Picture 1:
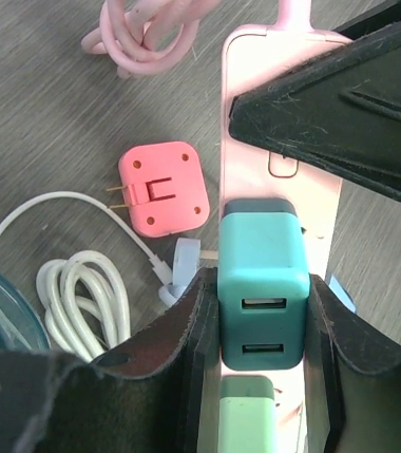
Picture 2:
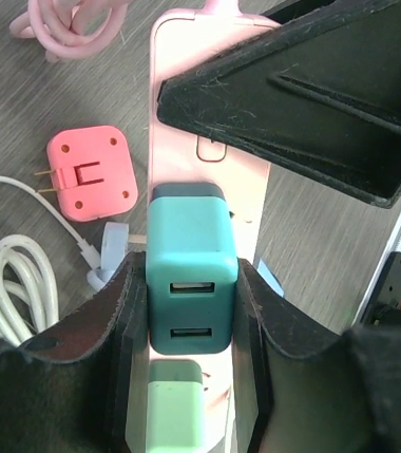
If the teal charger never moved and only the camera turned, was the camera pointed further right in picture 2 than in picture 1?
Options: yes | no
yes
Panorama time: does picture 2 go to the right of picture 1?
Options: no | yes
yes
